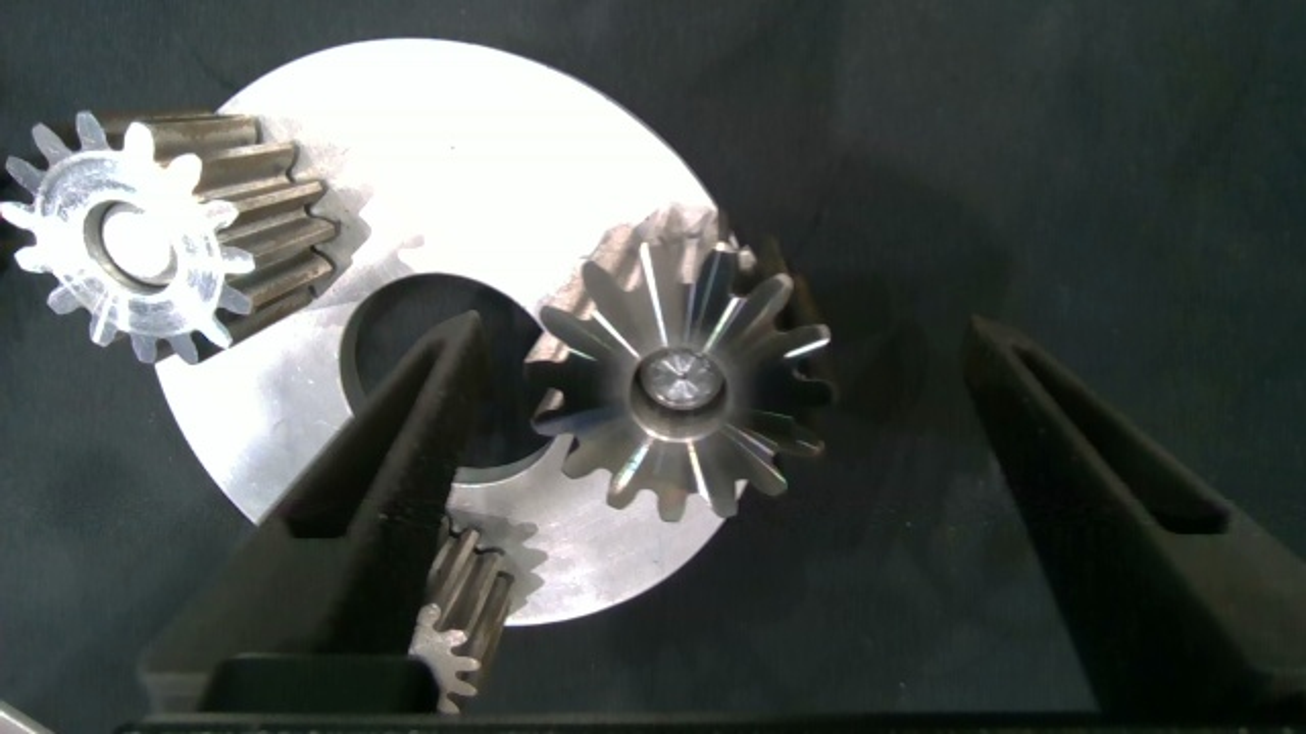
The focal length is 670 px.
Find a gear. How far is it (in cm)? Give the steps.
Pixel: (674, 378)
Opposite edges: (602, 468), (774, 276)
Span in the image = √((774 - 602)² + (468 - 276)²) = 258 px
Actual span ≈ 4.1 cm
Distance = focal length × actual span / span in the image = 670 × 4.1 / 258 = 10.6 cm
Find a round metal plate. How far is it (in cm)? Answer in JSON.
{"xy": [492, 164], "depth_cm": 12.2}
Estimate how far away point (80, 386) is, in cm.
16.0
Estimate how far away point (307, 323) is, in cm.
13.9
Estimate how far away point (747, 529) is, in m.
0.161
